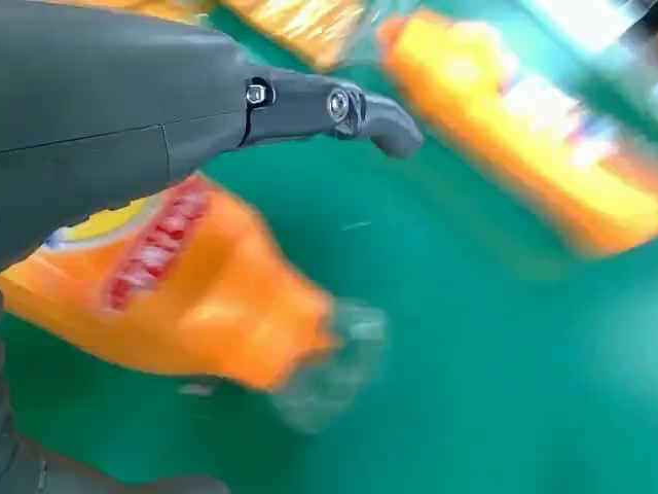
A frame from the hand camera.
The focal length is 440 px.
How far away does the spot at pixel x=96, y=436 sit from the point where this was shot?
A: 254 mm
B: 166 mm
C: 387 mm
B
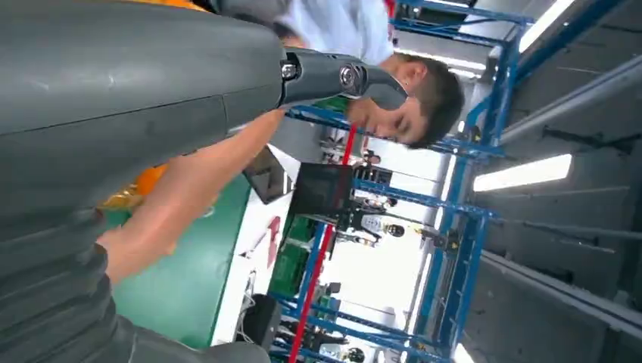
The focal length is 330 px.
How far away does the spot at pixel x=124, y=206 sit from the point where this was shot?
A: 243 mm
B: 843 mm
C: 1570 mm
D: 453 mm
D
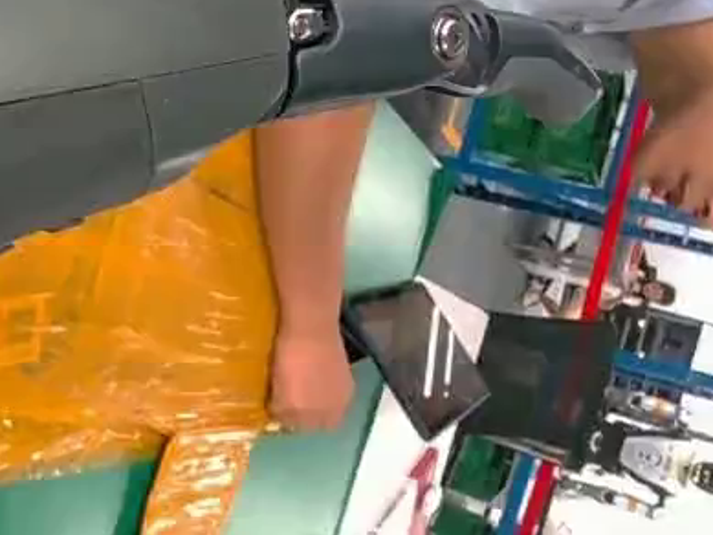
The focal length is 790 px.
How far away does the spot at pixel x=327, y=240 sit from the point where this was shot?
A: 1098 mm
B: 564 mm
B
